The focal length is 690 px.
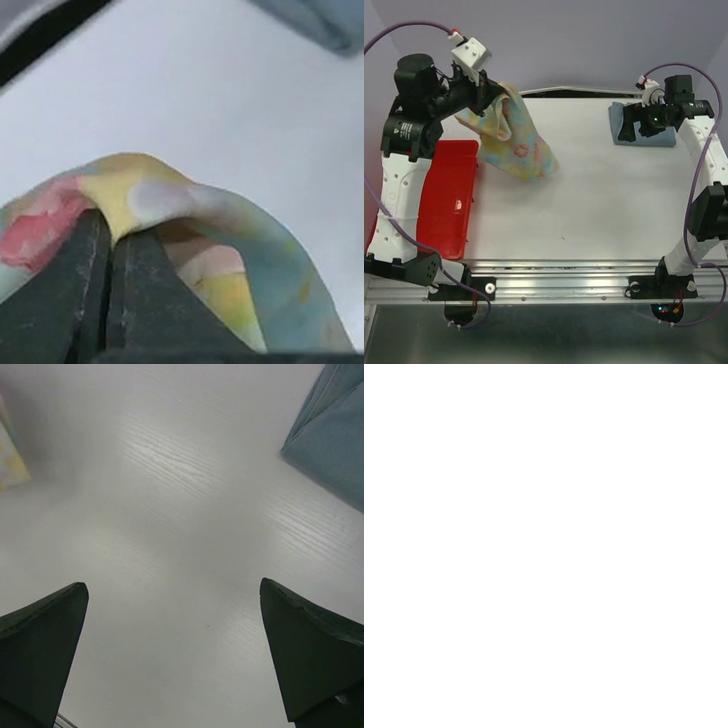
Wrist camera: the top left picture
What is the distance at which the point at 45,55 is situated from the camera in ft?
2.50

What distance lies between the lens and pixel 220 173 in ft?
2.22

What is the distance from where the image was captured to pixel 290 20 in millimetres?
747

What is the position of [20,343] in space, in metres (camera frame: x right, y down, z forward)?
(-0.018, 0.018, 0.078)

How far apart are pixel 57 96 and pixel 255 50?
21.9cm

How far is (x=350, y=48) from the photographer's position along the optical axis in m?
0.73

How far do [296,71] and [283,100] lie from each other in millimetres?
38

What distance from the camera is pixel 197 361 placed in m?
0.04

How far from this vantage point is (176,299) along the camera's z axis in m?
0.10

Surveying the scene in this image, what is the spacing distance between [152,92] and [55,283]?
637 mm

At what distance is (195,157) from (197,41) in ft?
0.48

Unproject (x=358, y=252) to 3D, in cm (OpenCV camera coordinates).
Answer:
(15.6, 6.2, 62.8)

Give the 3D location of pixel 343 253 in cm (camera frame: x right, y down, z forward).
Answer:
(14.3, 6.3, 62.8)

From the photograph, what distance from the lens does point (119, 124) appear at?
0.71 meters

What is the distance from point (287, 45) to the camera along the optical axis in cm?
74.3

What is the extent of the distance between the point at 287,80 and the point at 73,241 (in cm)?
62.5

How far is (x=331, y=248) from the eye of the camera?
632 mm
